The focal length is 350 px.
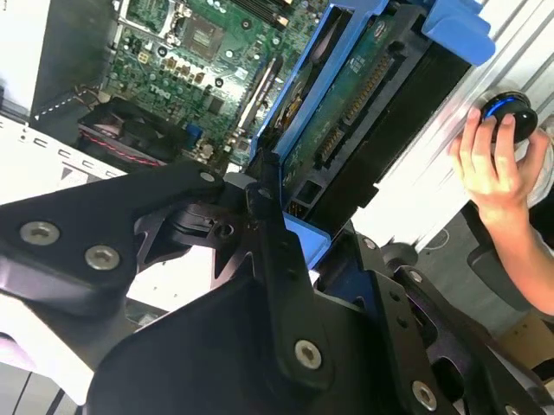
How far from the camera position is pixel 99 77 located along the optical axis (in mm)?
420

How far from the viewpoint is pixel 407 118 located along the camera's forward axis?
0.355 ft

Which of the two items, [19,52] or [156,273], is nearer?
[19,52]

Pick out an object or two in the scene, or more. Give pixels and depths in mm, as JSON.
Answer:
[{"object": "disk", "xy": [363, 95], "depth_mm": 108}]

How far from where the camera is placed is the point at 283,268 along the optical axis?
81 mm

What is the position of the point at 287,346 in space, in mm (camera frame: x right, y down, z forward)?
(2, 26, 63)

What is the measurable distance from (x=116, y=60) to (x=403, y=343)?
453 mm

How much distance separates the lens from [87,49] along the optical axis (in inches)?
14.11

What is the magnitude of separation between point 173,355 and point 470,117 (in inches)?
19.35

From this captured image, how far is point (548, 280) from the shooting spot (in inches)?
22.89

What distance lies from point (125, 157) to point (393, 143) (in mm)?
282

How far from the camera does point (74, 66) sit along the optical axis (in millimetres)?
347

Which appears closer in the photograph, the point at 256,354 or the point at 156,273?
the point at 256,354

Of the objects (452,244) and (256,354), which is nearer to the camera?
(256,354)

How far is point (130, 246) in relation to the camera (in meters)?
0.071

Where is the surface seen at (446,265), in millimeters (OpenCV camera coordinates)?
(867, 305, 1734)

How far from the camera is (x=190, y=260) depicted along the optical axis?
0.609m

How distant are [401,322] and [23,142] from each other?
35.1cm
